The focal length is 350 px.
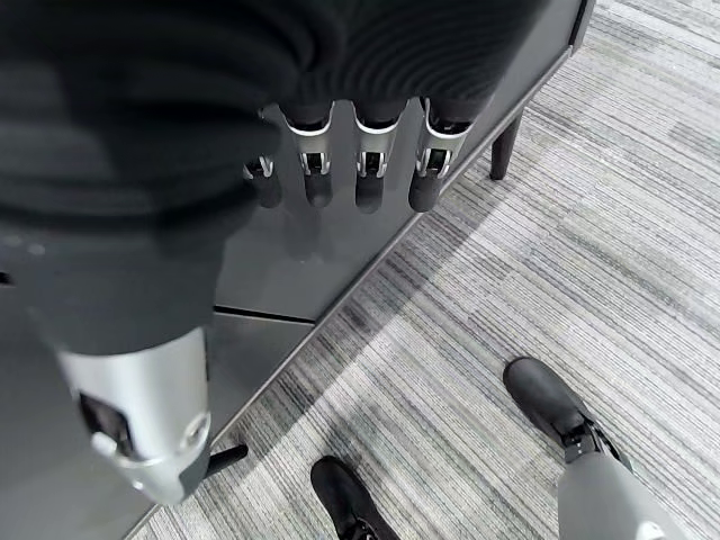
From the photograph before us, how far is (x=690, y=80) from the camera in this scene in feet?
1.786

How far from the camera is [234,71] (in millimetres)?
53

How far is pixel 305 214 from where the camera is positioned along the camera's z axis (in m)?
0.245

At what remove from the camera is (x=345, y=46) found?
0.196ft

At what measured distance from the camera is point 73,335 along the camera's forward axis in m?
0.062

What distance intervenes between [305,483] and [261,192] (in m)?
0.576

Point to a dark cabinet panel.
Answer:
[339,248]

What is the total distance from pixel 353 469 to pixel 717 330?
1.802 ft

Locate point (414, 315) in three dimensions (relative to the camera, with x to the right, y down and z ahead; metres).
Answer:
(0.122, 0.047, 0.597)

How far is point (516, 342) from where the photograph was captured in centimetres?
54.1

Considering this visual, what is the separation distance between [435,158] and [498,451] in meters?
0.524

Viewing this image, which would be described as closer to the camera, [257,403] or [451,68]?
[451,68]

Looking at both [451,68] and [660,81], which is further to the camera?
[660,81]

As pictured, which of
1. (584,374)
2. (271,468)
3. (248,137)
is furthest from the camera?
(271,468)

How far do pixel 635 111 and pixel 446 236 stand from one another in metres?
0.347

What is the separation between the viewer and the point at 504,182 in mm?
598

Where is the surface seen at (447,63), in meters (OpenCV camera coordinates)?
(0.019, -0.040, 0.064)

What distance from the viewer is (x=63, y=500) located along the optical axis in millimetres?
286
